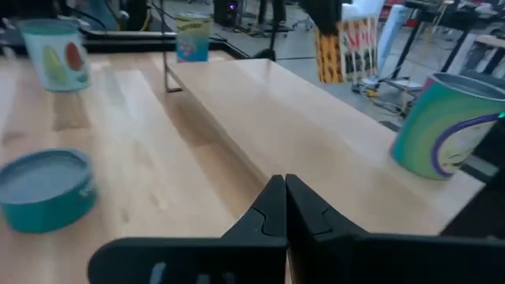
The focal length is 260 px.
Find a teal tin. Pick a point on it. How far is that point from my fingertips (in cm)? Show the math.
Where the fingertips would meet: pixel (281, 189), depth ≈ 10.9 cm
Teal tin: pixel (458, 110), depth ≈ 21.4 cm
Ahead = object depth − fingertip depth = 21.4 − 10.9 = 10.5 cm
Right of the fingertips ≈ 15.9 cm
Down from the fingertips ≈ -4.8 cm
Straight-line distance = √(ahead² + right² + down²) = √(10.5² + 15.9² + (-4.8)²) = 19.6 cm
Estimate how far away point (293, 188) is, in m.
0.091
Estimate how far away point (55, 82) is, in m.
0.372
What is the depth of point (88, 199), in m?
0.217
